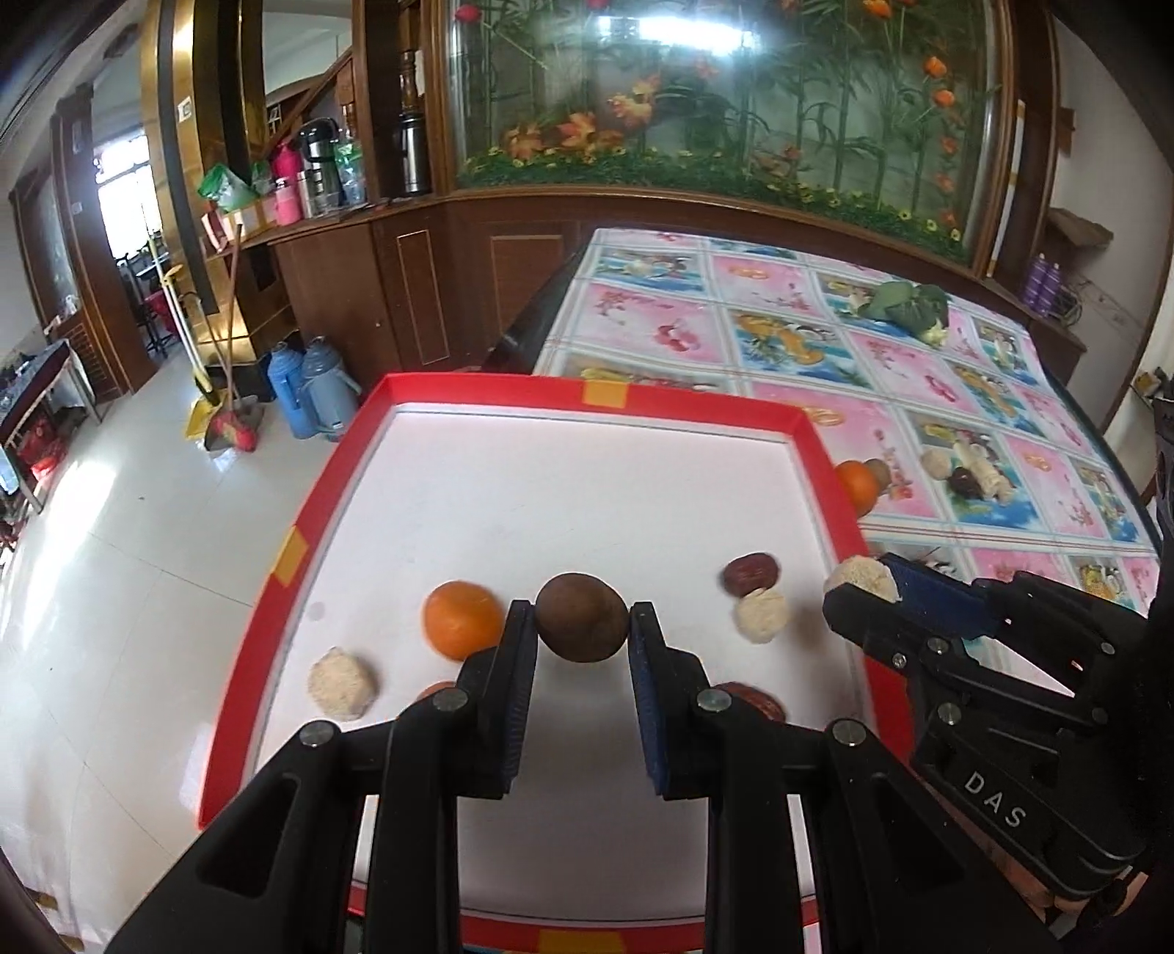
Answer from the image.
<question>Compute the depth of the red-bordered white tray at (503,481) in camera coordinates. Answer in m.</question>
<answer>About 0.229 meters from the camera.</answer>
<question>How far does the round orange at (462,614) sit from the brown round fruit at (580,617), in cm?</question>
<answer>Around 5.9 centimeters, point to point.</answer>
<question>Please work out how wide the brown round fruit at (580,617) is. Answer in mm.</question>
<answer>I'd estimate 24 millimeters.</answer>
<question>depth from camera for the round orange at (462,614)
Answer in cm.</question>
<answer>Its depth is about 14.9 centimeters.</answer>
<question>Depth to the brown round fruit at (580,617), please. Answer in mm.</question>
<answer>Roughly 108 millimeters from the viewpoint.</answer>
